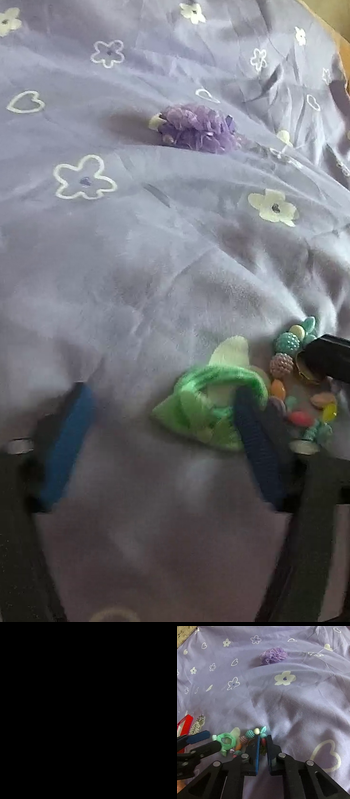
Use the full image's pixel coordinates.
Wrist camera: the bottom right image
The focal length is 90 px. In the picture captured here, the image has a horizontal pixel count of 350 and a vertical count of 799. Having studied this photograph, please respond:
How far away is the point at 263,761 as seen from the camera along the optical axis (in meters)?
0.103

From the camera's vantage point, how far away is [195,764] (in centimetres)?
8.0

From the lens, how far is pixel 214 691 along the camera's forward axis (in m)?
0.269

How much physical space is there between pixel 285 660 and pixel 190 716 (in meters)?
0.371

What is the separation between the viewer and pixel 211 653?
1.112 ft

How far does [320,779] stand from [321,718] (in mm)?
73

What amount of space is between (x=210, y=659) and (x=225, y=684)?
0.259m

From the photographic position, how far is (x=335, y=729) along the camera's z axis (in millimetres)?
84

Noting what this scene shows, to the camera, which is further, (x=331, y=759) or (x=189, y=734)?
(x=189, y=734)

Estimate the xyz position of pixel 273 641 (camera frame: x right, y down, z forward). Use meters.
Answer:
(0.040, -0.280, 0.285)

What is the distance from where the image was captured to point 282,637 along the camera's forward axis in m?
0.275

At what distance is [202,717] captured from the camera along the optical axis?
0.760 ft

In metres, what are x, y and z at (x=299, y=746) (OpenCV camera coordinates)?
(0.042, 0.040, 0.097)

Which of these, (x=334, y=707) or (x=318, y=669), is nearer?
(x=334, y=707)

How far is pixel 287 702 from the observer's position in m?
0.130

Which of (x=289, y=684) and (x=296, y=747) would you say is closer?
(x=296, y=747)

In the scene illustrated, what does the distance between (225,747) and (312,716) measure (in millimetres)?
133
